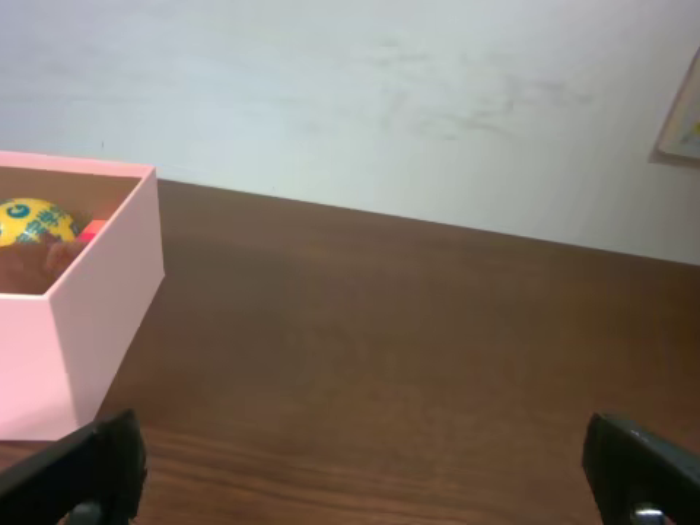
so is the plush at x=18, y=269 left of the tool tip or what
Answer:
yes
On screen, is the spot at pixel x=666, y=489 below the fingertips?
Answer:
Yes.
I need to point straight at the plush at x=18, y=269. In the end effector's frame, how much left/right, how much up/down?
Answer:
In gripper coordinates, pointing the fingers straight at the plush at x=18, y=269 calls for a shift of 0.215 meters to the left and 0.052 meters down.
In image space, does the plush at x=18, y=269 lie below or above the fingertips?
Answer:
The plush at x=18, y=269 appears above the fingertips in the image.
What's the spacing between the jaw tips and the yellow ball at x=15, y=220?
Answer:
Something like 0.356 meters.
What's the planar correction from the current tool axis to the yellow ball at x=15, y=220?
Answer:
It's 0.256 meters to the left and 0.043 meters down in the gripper's frame.
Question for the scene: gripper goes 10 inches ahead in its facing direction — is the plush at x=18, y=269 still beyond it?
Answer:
no
